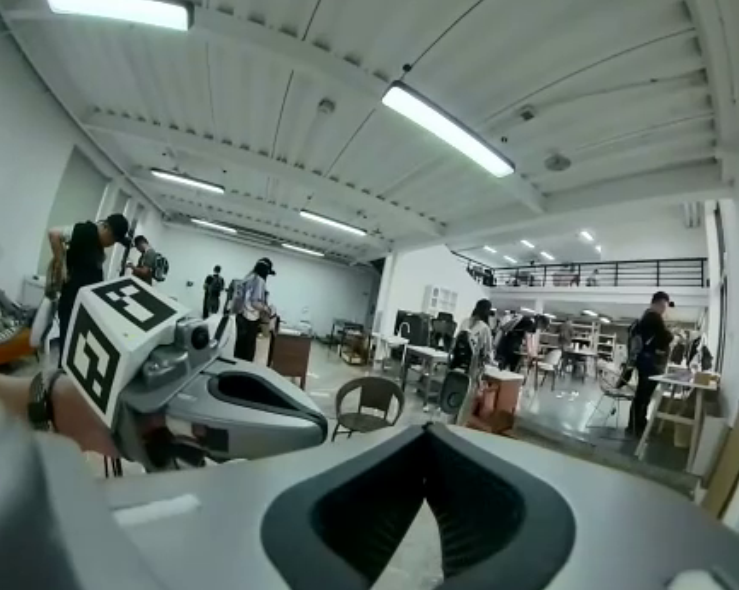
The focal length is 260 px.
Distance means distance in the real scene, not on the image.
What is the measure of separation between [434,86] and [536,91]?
2.412 ft

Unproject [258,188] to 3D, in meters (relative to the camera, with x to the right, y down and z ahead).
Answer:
(-1.989, -1.841, 4.369)

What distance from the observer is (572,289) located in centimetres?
381.6

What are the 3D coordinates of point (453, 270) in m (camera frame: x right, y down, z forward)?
(1.580, -0.485, 4.731)

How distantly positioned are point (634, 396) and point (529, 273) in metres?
2.91

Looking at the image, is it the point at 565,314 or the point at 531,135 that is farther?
the point at 565,314

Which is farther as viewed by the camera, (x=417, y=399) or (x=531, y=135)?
(x=417, y=399)

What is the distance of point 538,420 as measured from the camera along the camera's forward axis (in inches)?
94.52

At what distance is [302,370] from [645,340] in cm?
422.5

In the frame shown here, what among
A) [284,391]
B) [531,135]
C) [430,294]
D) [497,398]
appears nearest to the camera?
[284,391]

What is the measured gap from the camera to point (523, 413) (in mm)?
2655

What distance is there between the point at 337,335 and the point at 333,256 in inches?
65.48

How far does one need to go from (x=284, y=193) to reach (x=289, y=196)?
0.15m

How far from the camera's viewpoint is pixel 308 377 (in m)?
4.13

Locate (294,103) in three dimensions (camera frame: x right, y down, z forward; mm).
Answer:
(-755, -1729, 2087)

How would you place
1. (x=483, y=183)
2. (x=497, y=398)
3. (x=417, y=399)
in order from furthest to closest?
1. (x=417, y=399)
2. (x=483, y=183)
3. (x=497, y=398)

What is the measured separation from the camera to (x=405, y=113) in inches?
60.02

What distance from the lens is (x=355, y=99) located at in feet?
6.31

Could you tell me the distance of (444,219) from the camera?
3.97m

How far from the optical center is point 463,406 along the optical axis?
2.44 metres

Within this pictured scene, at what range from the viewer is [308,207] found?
484.6 centimetres

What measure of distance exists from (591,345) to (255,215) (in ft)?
23.18

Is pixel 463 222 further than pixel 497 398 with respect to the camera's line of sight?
Yes
